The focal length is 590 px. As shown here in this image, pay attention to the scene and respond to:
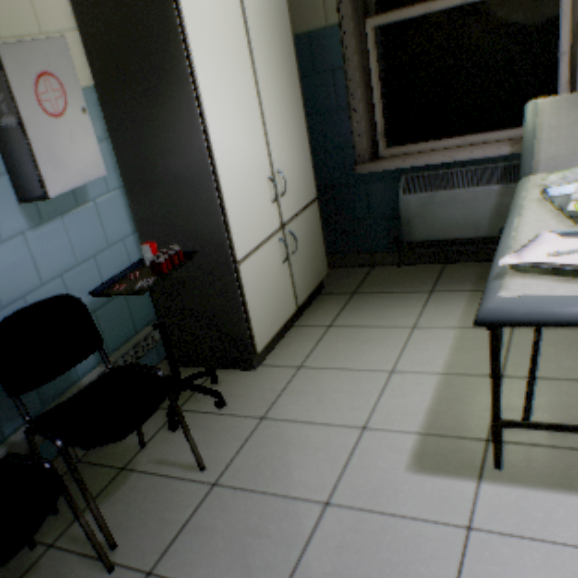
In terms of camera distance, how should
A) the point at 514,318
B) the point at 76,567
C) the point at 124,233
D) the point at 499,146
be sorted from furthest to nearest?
the point at 499,146 → the point at 124,233 → the point at 76,567 → the point at 514,318

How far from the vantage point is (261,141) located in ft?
10.9

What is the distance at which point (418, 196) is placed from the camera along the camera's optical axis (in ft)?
13.4

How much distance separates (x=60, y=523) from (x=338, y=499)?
117 cm

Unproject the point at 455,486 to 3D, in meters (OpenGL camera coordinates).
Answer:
(0.60, -0.74, -2.19)

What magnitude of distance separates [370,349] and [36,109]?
79.8 inches

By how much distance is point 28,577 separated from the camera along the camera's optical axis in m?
2.03

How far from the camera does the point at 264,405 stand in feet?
9.61

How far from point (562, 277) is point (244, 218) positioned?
1.61 m

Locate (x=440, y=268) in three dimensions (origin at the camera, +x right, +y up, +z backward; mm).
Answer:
(993, 103, -4222)

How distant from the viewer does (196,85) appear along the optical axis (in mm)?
2748

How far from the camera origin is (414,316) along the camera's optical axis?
3592 mm

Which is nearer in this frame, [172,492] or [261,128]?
[172,492]

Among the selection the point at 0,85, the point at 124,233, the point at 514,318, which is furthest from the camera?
the point at 124,233

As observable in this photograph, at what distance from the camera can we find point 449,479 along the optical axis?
223cm

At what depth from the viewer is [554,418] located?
8.17ft

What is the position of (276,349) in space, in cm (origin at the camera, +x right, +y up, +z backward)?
(-9, -38, -349)

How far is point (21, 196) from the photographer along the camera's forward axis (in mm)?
2467

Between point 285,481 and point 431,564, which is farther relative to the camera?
point 285,481

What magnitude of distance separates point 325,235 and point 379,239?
399 mm

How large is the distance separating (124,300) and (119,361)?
35cm

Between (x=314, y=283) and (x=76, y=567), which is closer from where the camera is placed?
(x=76, y=567)

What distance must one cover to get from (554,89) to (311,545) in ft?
10.1
